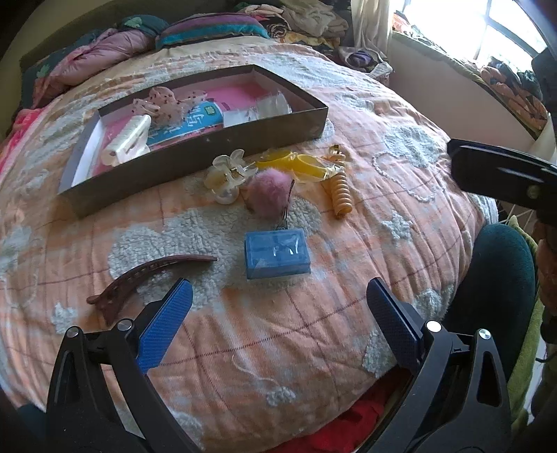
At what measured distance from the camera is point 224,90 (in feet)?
1.030

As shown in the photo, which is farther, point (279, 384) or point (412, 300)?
point (412, 300)

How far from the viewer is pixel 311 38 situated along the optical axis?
1216 mm

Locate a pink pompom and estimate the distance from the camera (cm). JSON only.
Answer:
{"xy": [270, 195], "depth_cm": 16.1}

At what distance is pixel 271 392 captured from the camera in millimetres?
112

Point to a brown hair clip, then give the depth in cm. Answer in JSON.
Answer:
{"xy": [146, 275], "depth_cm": 13.6}

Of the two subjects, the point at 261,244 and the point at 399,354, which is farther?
the point at 261,244

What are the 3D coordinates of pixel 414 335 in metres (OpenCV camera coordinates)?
(0.051, 0.042, 0.060)

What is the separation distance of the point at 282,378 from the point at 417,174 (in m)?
0.274

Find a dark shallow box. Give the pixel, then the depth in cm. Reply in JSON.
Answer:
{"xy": [195, 167], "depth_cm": 19.1}

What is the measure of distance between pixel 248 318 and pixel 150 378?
88mm

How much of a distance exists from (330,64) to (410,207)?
54.7 centimetres

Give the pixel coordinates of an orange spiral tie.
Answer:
[340, 195]

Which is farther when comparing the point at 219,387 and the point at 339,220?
the point at 339,220

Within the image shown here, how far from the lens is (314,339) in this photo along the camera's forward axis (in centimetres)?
13.0

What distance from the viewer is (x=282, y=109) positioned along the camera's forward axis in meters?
0.238

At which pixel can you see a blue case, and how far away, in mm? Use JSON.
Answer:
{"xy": [277, 254], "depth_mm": 139}

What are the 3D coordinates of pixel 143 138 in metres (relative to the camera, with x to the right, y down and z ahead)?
(-0.156, -0.097, 0.200)

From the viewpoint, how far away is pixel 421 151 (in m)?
0.272

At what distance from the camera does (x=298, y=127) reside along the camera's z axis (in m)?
0.215

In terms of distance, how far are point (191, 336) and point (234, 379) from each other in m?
0.040

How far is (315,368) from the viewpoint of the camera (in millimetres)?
122
